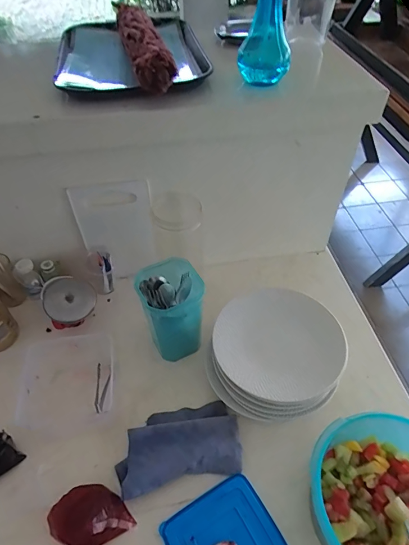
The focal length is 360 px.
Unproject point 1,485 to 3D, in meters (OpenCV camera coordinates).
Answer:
(-0.298, 0.314, 0.535)

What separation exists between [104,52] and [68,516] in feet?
2.697

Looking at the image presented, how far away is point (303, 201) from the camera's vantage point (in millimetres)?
764

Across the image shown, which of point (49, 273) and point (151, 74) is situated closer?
point (151, 74)

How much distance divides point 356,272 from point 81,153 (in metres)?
1.822

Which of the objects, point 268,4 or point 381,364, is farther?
point 381,364

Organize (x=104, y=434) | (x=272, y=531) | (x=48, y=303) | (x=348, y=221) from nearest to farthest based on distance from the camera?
(x=272, y=531) → (x=104, y=434) → (x=48, y=303) → (x=348, y=221)

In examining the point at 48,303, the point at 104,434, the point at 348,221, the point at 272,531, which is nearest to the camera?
the point at 272,531

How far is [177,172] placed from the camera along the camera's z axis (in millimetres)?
652

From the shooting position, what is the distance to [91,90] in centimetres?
57.4

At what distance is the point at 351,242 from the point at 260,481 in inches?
73.70

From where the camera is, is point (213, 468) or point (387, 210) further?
point (387, 210)

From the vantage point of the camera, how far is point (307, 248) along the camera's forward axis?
33.28 inches

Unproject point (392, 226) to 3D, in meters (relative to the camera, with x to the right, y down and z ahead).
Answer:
(1.178, -0.286, 2.274)

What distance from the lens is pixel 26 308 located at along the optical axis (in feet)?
2.522

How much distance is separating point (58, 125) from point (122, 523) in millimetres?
606

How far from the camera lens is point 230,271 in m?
0.838

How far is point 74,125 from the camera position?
591mm

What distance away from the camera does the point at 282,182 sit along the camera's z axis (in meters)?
0.727

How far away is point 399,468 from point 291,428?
0.157 m

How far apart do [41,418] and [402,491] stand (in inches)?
21.49

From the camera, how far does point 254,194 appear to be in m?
0.729

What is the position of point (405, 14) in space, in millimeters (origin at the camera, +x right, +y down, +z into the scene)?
(1045, -1339, 1887)
